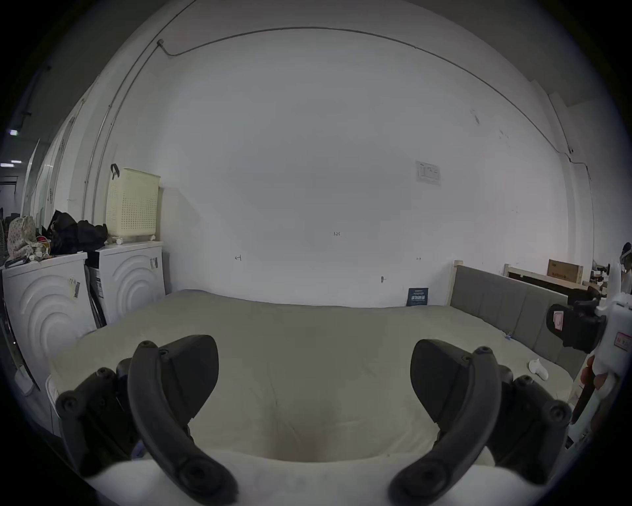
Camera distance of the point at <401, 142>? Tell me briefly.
Relative to the camera, the point at <401, 142> sits at a depth of 1136 mm.
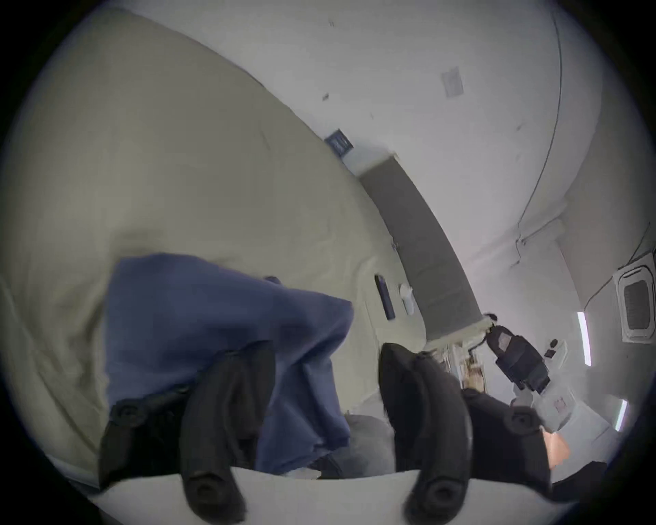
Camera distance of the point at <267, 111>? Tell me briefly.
Relative to the camera, the point at <267, 111> sits at a depth of 495 mm.
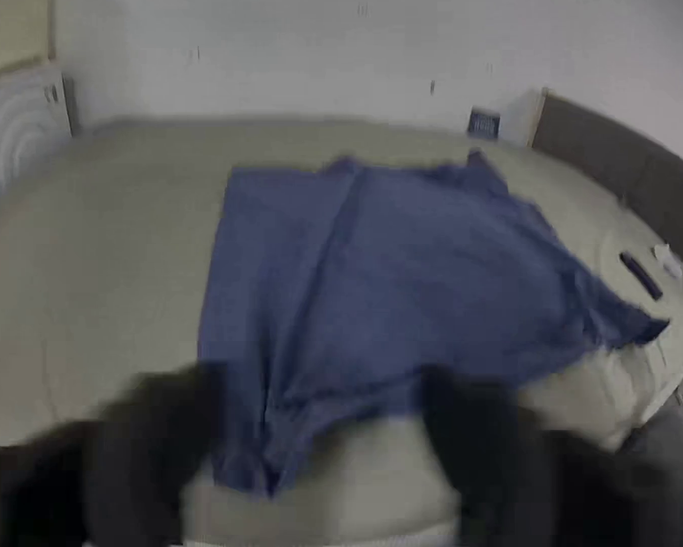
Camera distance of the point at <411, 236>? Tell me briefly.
Relative to the camera, the point at <411, 236> sits at a depth of 392 mm.
